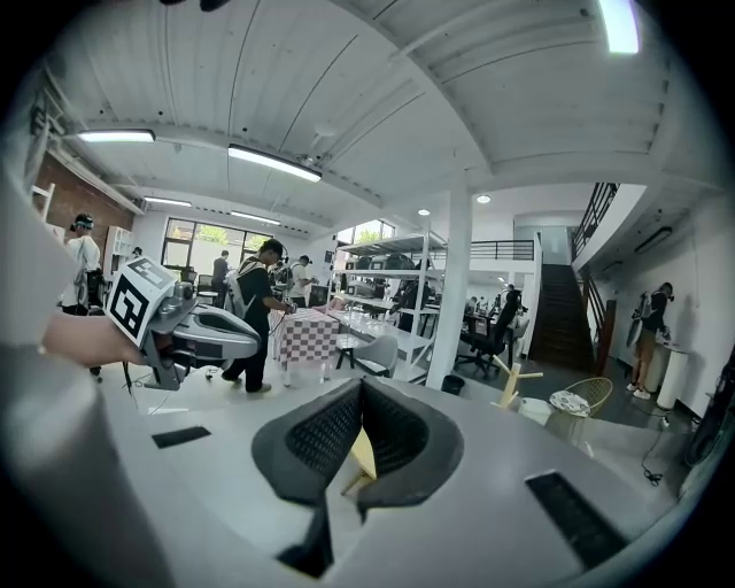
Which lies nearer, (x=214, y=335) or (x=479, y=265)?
(x=214, y=335)

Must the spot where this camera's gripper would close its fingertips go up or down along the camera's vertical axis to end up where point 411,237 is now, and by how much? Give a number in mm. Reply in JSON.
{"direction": "up", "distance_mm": 664}

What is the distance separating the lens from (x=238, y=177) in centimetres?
234.8

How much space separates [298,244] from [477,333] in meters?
5.461

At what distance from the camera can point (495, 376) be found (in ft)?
5.840

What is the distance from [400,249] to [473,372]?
2016mm

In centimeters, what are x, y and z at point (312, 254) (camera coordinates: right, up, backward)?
(-183.6, 123.6, -572.5)

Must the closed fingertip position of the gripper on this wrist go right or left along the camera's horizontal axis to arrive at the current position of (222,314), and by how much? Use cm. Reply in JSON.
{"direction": "left", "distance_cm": 19.8}

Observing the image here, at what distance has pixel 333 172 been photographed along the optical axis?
2.347m

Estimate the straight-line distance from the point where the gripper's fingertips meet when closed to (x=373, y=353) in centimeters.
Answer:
152.5

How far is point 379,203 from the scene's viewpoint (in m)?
2.969

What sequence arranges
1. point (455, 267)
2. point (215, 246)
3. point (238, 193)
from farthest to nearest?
point (215, 246) → point (238, 193) → point (455, 267)

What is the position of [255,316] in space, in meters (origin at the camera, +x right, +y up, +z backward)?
(-0.958, -0.224, -1.341)

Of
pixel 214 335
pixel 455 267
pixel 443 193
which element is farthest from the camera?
pixel 443 193

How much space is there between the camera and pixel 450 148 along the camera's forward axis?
1.521 m

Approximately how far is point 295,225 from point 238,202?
2.083 meters

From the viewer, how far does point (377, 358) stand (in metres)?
1.503

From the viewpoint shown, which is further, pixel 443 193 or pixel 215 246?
pixel 215 246

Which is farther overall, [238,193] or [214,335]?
[238,193]

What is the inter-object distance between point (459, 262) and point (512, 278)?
5.485 metres

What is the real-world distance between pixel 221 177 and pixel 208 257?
315.6 cm

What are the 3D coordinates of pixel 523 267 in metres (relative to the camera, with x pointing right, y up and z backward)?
(5.607, 0.841, -4.950)

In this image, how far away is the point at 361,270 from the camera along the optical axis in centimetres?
256.4

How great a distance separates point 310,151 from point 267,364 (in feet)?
9.512

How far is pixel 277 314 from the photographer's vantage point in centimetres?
197.7

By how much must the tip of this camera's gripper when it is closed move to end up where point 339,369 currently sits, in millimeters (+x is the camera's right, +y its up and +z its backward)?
(-241, -665, -1382)

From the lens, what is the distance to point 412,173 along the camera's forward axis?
2.152 metres
